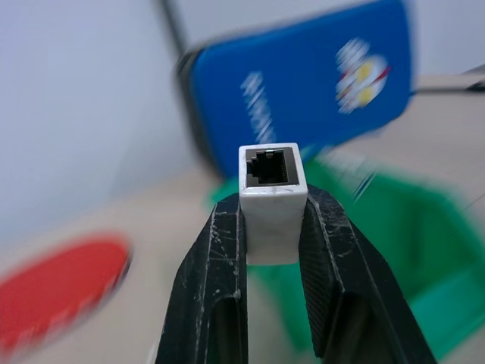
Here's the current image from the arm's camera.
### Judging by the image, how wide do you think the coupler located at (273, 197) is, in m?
0.017 m

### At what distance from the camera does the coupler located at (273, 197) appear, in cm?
7.9 cm

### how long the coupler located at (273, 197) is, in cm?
3.9 cm

